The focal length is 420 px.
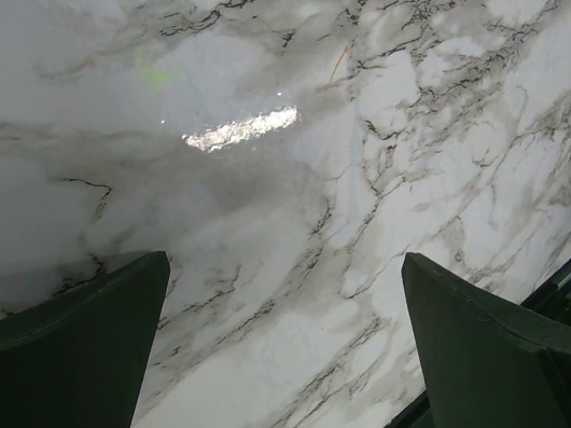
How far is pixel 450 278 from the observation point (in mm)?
115

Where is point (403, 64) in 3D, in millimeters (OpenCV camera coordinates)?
(57, -72, 199)

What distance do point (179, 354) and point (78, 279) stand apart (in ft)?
0.186

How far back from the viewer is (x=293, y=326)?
0.215 metres

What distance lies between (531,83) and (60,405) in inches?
12.65

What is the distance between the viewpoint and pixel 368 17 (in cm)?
17.6

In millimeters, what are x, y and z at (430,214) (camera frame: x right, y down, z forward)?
(91, 0, 260)

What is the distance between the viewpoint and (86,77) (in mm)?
121

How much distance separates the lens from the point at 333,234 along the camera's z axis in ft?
0.688

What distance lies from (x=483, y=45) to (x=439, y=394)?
0.663 ft

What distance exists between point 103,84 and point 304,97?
77mm

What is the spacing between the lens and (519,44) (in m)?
0.258

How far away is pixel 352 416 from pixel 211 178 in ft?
0.699

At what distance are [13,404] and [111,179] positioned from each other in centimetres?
7.6

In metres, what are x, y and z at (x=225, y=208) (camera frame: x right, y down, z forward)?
(-0.023, -0.002, 0.165)

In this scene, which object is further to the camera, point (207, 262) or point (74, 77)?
point (207, 262)

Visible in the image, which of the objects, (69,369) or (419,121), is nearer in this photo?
(69,369)

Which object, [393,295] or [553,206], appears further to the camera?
[553,206]

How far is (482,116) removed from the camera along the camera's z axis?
25.9cm

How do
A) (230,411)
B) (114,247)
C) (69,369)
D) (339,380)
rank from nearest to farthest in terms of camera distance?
(69,369), (114,247), (230,411), (339,380)

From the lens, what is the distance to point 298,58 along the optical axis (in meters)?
0.162

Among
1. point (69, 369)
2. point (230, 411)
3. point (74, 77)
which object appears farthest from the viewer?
point (230, 411)

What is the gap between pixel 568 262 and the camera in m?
0.503
